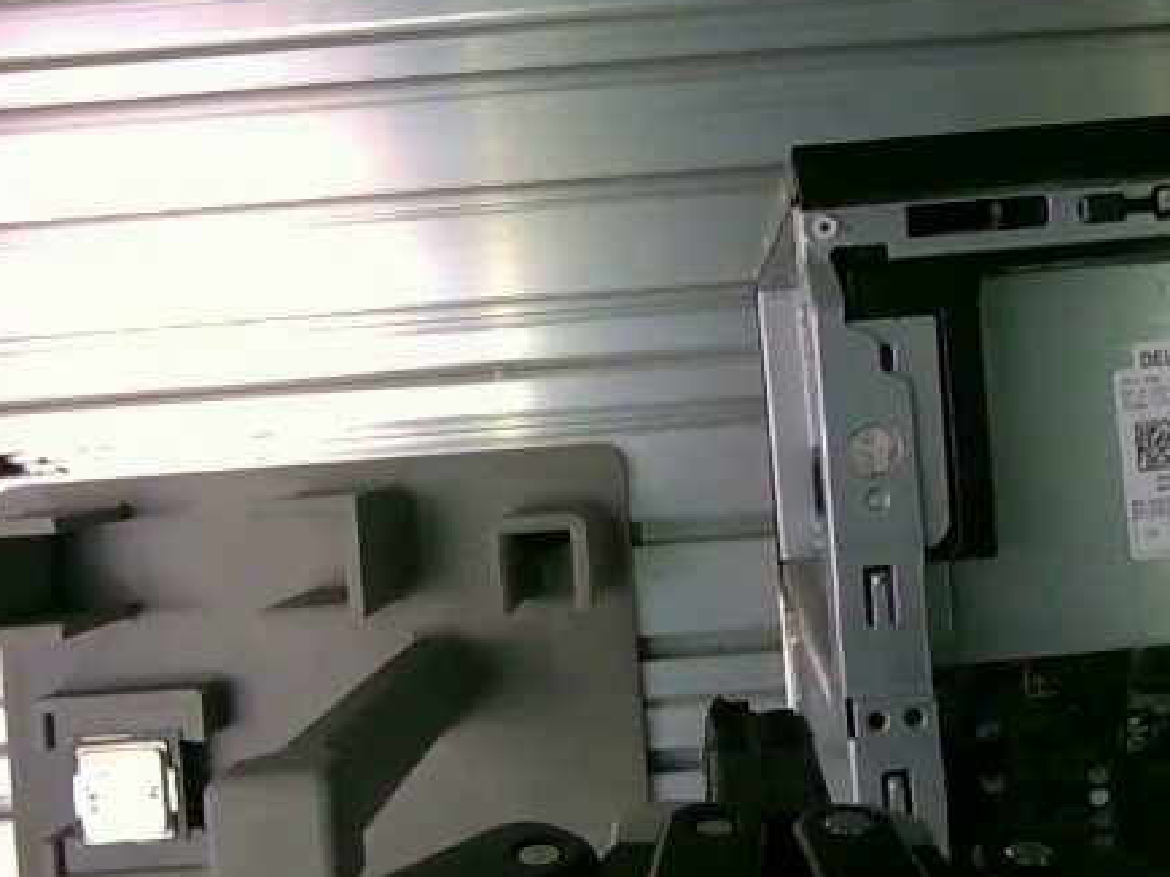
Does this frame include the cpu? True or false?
true

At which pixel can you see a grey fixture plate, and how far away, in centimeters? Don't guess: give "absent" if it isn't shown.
[396, 676], 31.0 cm

